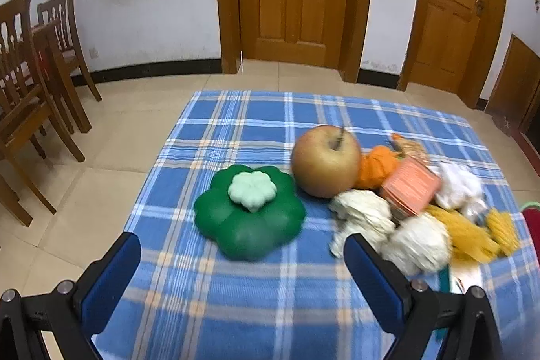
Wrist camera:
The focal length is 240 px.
Q: Would you mind estimating how wide the green toy located at [243, 234] is in cm? No need to be exact.
A: 9 cm wide.
Q: In terms of distance to the camera, which is greater: the orange toy located at [380, 161] or the orange carton?
A: The orange toy is farther.
Q: How far is it from the orange carton located at [411, 186] over to the green toy located at [243, 234] in cm? No need to be exact.
A: Straight line: 15 cm.
